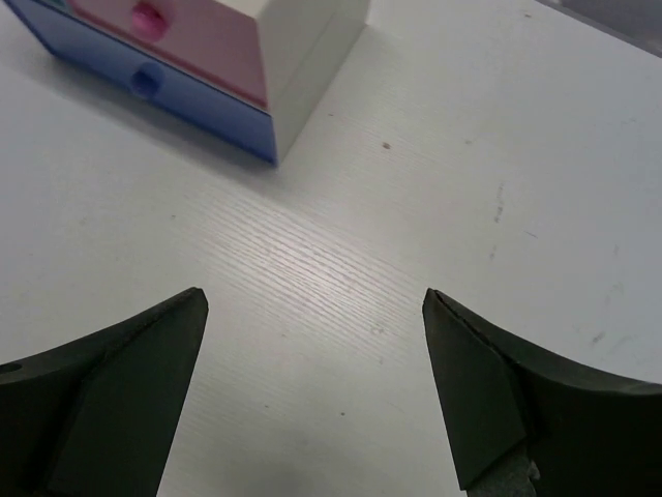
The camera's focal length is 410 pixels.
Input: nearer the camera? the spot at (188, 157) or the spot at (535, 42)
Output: the spot at (188, 157)
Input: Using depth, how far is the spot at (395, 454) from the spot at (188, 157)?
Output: 284 millimeters
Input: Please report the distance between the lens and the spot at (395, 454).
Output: 294 millimeters
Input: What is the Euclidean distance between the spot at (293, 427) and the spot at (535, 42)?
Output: 411 millimeters
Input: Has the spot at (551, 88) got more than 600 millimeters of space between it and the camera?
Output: no
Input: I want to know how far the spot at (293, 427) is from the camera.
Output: 294 millimeters
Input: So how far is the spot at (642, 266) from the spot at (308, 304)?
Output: 285 millimeters
